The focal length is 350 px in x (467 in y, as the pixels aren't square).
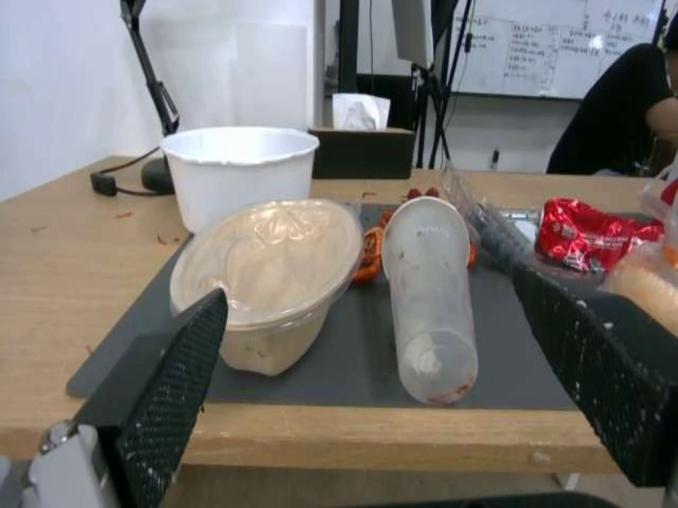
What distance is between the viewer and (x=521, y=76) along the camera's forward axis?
242.2 cm

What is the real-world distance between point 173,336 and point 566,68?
3035 millimetres

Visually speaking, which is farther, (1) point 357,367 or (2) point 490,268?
(2) point 490,268

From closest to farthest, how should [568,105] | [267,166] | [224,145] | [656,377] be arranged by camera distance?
[656,377], [267,166], [224,145], [568,105]

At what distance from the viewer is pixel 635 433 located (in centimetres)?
7.0

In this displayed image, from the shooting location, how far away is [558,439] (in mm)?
234

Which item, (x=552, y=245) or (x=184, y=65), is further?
(x=184, y=65)

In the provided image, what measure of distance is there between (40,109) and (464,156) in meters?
2.708

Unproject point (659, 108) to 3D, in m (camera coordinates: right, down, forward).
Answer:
(1.385, -0.483, 1.463)

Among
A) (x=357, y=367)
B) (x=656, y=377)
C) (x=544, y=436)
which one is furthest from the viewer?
(x=357, y=367)

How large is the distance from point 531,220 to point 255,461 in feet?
1.758

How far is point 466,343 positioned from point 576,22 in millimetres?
2875

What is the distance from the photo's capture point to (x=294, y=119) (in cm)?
77.2

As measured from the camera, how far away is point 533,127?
273.8 cm

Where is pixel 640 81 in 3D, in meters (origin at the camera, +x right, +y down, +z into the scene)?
(1.344, -0.589, 1.511)

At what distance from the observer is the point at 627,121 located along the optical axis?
1553 millimetres

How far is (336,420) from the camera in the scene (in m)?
0.242

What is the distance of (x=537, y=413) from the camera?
0.253 m

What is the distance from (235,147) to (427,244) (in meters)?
0.409

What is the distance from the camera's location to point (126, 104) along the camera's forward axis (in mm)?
782

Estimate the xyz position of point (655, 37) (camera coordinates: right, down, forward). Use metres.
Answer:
(2.202, -1.149, 2.360)

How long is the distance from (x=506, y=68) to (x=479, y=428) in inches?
104.71

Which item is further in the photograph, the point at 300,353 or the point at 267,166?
the point at 267,166
